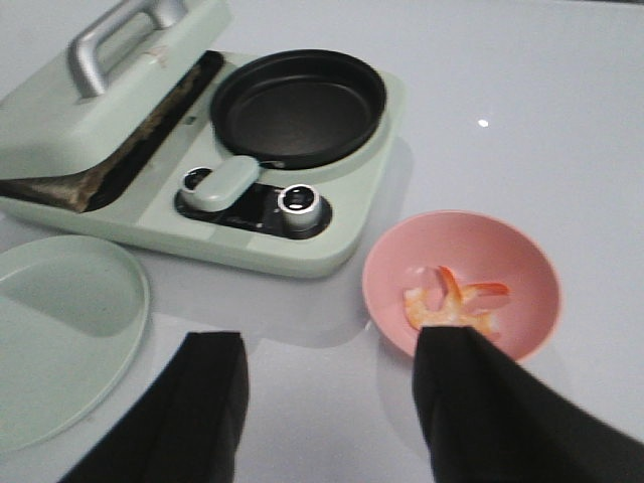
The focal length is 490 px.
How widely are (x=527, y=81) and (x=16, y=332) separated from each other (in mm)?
580

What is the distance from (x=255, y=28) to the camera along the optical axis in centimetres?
70.4

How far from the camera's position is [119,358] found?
14.87 inches

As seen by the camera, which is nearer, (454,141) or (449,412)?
(449,412)

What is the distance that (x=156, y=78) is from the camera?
409 mm

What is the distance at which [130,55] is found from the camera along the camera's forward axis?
0.417m

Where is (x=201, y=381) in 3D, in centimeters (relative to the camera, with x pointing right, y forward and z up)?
(-2.1, 8.9, -2.7)

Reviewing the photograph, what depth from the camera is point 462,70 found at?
0.606 meters

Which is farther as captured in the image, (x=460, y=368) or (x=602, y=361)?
(x=602, y=361)

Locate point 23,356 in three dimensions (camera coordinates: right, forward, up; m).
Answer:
(-0.229, 0.387, -0.098)

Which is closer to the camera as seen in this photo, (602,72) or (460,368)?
(460,368)

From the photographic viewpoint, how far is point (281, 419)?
349 millimetres

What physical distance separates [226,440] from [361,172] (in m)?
0.346

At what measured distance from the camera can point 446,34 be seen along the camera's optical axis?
66.2 cm

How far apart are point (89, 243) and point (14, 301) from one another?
75 mm

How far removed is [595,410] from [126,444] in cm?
35.3

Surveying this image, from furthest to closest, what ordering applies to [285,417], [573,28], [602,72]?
1. [573,28]
2. [602,72]
3. [285,417]

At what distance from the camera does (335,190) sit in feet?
1.331

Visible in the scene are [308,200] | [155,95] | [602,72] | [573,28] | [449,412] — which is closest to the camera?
[449,412]

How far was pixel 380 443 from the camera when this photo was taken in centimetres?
33.4

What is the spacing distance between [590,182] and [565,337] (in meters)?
0.176

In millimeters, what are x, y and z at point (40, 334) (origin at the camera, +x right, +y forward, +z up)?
(-222, 399, -84)

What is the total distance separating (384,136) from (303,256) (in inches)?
5.81
